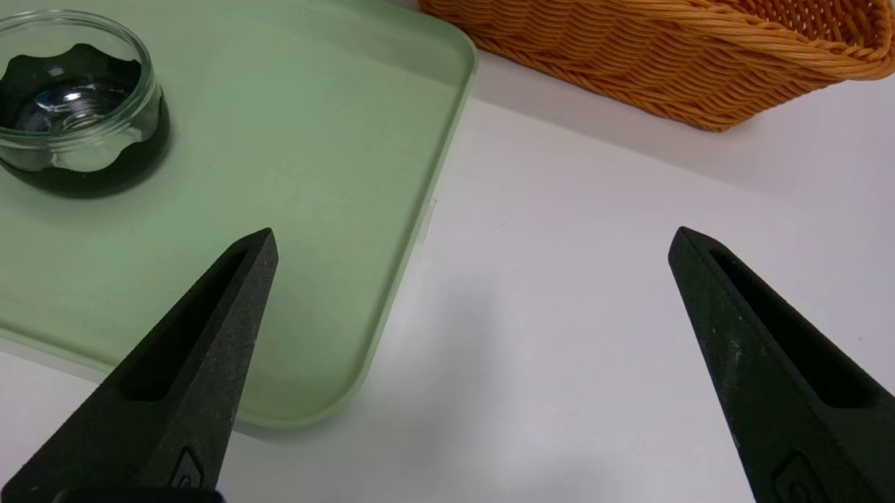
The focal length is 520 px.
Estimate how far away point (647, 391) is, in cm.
24.4
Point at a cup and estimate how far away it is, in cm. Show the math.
Location: (47, 86)
Edges: (10, 172), (94, 14)
Span in the image = sqrt((94 - 10)**2 + (172 - 14)**2) = 179 px
Real span ~ 8.1 cm
Depth = focal length * real span / span in the image = 520 * 8.1 / 179 = 23.5 cm
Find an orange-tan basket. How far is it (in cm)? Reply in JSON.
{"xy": [703, 47], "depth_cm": 27.3}
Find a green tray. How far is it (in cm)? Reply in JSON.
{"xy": [315, 78], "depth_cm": 30.6}
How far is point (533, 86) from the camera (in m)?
0.336
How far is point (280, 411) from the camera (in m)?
0.213
